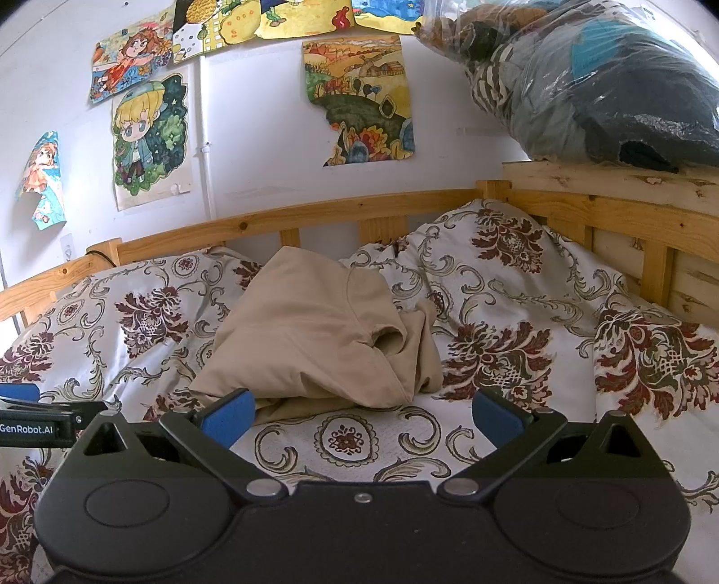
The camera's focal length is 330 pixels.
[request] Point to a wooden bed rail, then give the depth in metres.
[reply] column 315, row 211, 0.765 meters
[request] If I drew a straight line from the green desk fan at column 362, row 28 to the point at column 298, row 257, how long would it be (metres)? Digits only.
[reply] green desk fan not visible
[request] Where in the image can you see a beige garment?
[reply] column 315, row 328
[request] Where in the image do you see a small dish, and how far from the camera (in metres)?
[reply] not in view
